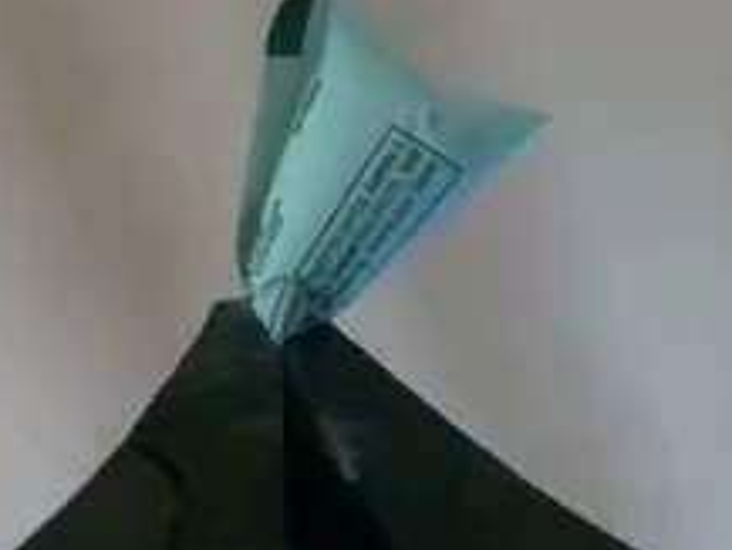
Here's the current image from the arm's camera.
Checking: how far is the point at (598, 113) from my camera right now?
roughly 6.8 in
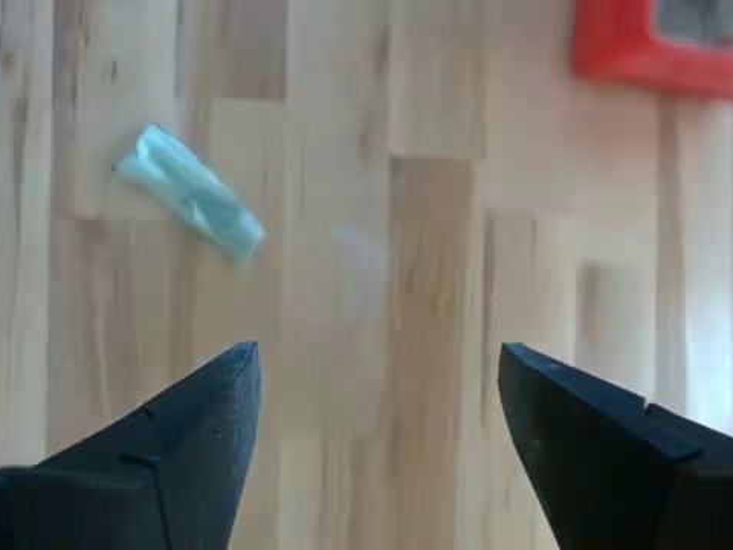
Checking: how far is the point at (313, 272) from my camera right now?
roughly 8.0 in
